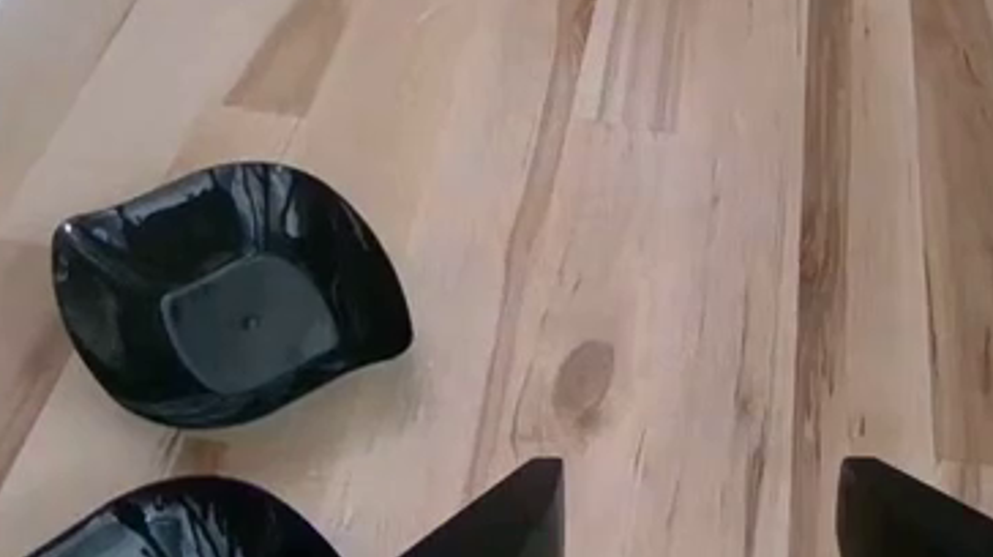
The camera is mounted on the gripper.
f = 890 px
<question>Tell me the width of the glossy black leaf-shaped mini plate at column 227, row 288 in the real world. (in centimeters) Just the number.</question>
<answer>8.6</answer>
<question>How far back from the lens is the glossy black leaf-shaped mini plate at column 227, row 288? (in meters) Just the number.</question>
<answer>0.279</answer>
